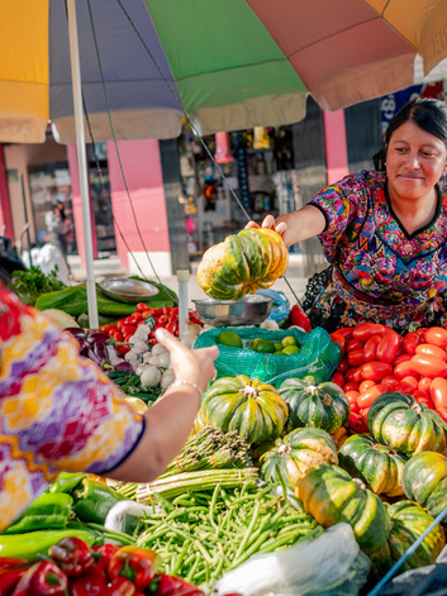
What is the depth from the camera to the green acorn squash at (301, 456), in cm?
222.7
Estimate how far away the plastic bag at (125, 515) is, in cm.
208.0
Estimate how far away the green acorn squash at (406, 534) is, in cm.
206.6
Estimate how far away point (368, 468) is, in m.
2.31
